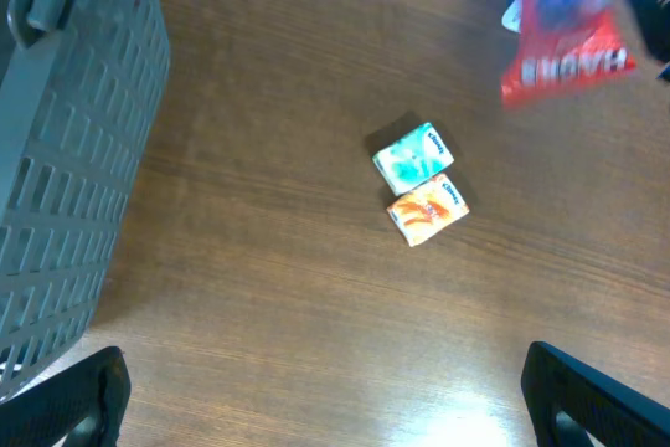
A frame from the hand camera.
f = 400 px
- The grey slatted basket at x=14, y=291 closer than 400mm to the fingertips? Write 1 for yes and 0 for no.
- 1
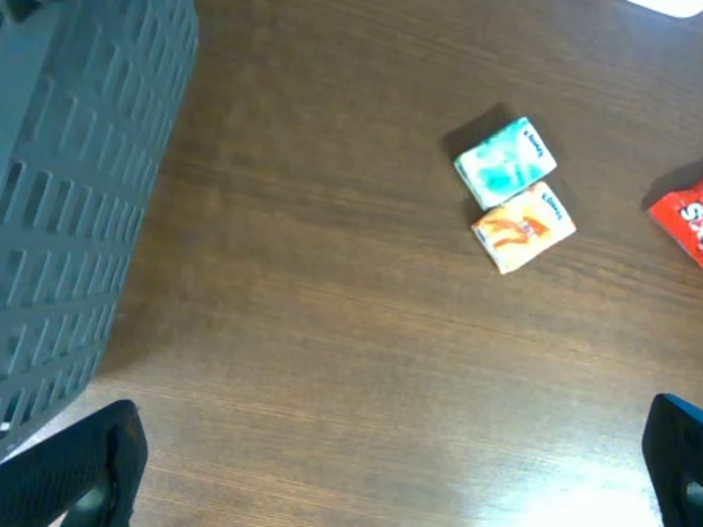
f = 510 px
- The grey slatted basket at x=25, y=187 closer than 360mm to the fingertips? Write 1 for yes and 0 for no.
- 1
